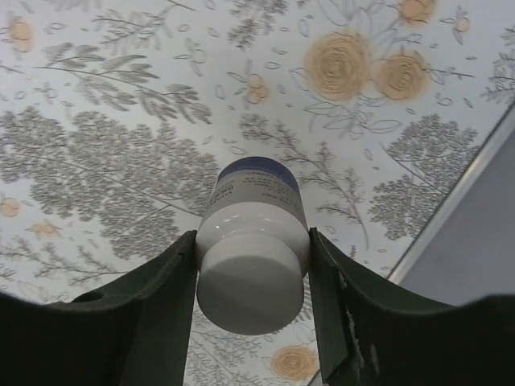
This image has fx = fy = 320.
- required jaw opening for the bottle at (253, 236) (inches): 2
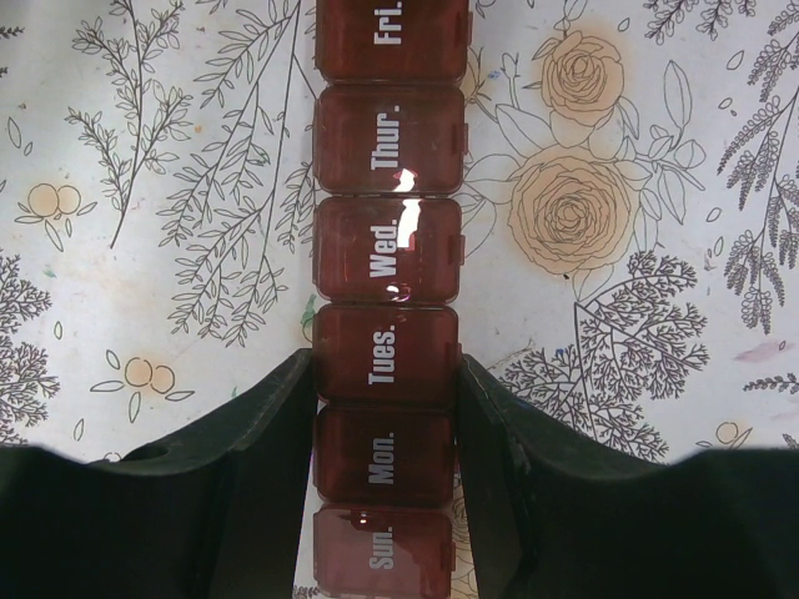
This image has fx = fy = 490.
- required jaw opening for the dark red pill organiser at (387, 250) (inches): 1
